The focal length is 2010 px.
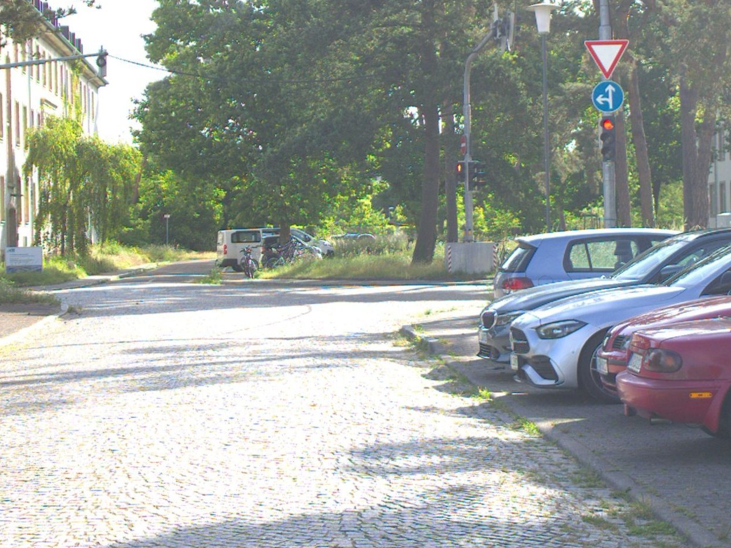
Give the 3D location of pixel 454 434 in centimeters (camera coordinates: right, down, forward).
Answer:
(67, 120, 1516)

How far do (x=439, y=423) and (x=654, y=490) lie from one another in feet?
13.8

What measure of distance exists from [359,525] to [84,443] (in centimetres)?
421

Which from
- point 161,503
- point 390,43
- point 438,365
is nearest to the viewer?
point 161,503

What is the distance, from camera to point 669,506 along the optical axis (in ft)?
37.4

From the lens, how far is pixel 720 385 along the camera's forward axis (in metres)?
12.9

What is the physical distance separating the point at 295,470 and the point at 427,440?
202cm

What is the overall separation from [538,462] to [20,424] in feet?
14.8

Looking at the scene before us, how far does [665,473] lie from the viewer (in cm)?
1285

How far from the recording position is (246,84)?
253 ft

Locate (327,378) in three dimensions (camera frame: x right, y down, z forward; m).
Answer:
(-0.39, 1.06, 20.59)

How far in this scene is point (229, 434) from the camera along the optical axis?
1497 cm

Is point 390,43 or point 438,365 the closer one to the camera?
point 438,365

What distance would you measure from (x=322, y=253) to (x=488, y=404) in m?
54.2

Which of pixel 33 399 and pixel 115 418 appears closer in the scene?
pixel 115 418

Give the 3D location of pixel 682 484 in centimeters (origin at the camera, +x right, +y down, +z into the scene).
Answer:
(193, 127, 1232)

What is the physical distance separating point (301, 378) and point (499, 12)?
143ft

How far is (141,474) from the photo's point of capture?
12.5 metres

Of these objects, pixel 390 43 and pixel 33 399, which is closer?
pixel 33 399

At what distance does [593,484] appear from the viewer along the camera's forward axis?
1271cm

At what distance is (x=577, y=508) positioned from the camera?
451 inches

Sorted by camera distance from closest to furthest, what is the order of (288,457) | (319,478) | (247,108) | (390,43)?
(319,478), (288,457), (390,43), (247,108)

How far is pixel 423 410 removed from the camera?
17.2 meters
